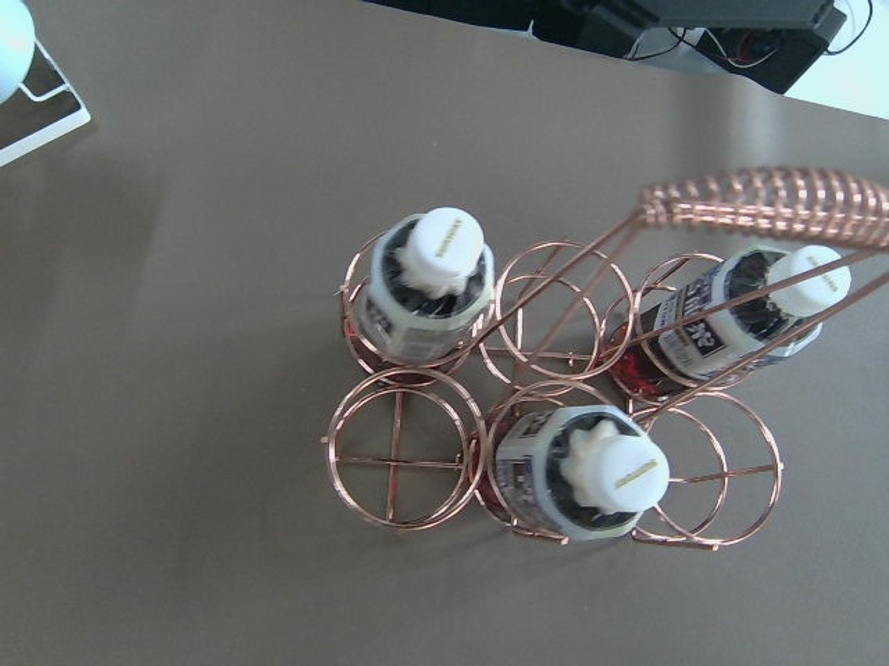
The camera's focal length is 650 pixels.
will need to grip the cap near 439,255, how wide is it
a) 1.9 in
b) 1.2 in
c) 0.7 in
b
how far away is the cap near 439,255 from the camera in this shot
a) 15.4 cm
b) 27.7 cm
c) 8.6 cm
b
